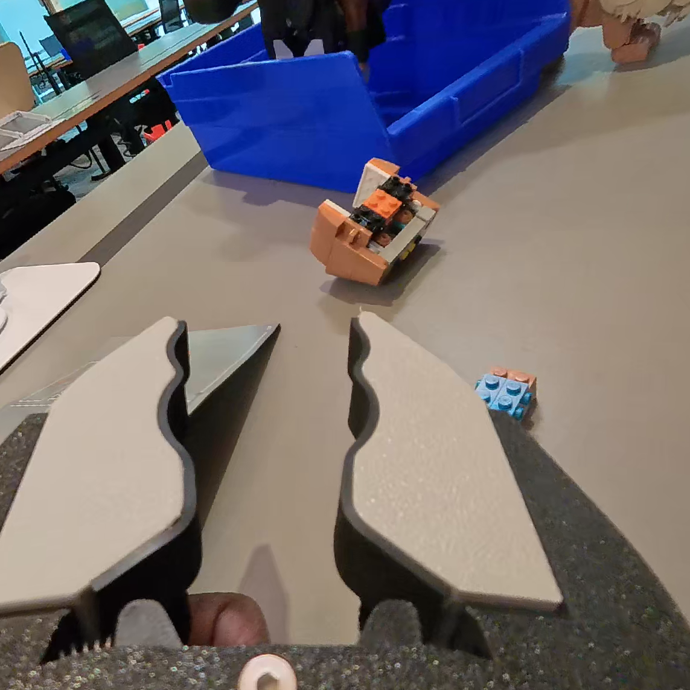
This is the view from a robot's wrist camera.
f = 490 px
### distance camera the spot at pixel 541,518
Give it in meters.
0.077 meters.

### For this image, determine the depth of the grey table at 633,340. Give it in meters.
0.220 meters.

### If you measured straight from the spot at pixel 658,552 to the grey table at 633,340 with a ruler, what would you get, in meters?
0.092 meters.

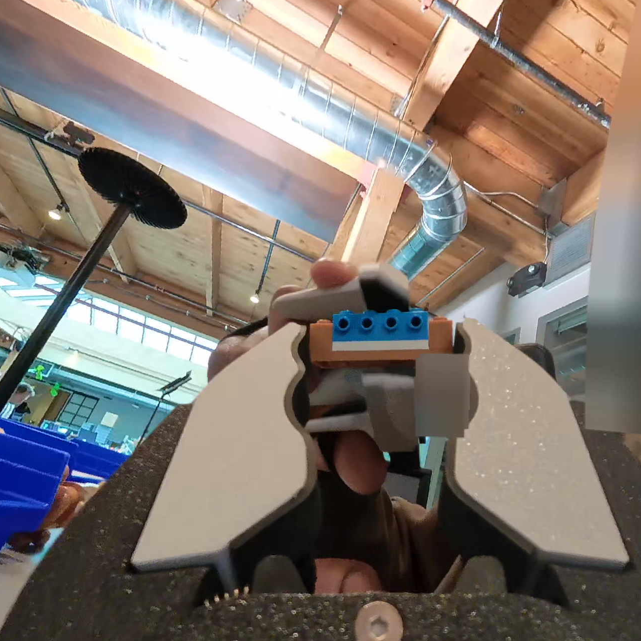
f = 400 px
### distance camera the small lego assembly at 381,349
Give it in meters.
0.129 meters.

### For this image, determine the depth of the spot at pixel 21,139. Give it in meters.
4.741 meters.

### If you measured straight from the small lego assembly at 381,349 to the spot at pixel 40,89 with a ruler, what would you get, in meters?
2.865 meters.

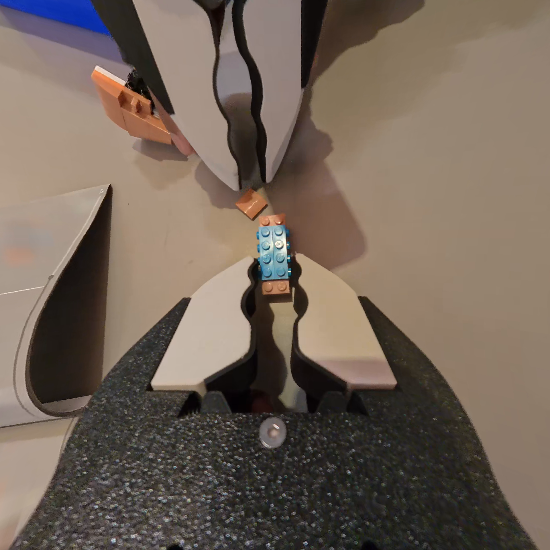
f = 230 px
### distance camera the brown Lego sub-build at 131,110
Give it in meters.
0.153 meters.

### For this image, determine the depth of the blue studded Lego assembly at 273,253. Give it in meters.
0.134 meters.

### If you measured straight from the brown Lego sub-build at 131,110 to the blue studded Lego assembly at 273,253 with a ruler, what would you get, in meters?
0.136 meters.

